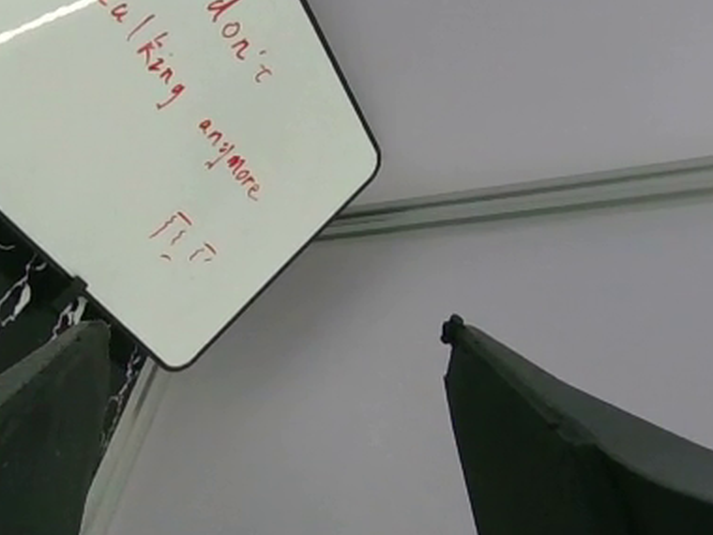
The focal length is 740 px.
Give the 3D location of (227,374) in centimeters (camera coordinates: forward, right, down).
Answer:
(74.0, -13.1, 10.8)

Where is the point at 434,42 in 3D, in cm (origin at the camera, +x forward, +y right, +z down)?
(63.9, 6.6, -19.6)

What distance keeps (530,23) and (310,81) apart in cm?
18.8

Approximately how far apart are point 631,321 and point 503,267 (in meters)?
0.127

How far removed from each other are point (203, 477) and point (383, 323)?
220mm

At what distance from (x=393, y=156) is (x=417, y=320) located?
0.170 meters

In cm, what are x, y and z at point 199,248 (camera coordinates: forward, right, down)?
(63.7, -13.8, -1.7)

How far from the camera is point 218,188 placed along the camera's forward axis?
2.047ft

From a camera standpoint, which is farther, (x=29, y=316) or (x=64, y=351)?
(x=29, y=316)

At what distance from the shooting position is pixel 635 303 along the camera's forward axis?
2.075ft

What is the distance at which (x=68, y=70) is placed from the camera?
1.618 feet

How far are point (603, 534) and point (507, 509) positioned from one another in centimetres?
3.4

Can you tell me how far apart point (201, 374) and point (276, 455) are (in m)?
0.141

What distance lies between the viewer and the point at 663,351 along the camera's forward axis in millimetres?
594

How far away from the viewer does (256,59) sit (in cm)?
59.2

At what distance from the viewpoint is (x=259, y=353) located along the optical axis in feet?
2.440

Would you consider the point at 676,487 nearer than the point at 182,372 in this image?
Yes

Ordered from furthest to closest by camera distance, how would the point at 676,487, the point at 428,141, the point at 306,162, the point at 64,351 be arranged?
1. the point at 428,141
2. the point at 306,162
3. the point at 64,351
4. the point at 676,487

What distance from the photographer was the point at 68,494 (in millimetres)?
120

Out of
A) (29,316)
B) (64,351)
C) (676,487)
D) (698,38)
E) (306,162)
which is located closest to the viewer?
(676,487)

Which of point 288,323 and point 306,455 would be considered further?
point 288,323

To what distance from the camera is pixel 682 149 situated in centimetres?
68.1

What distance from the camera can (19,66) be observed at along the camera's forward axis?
0.470m
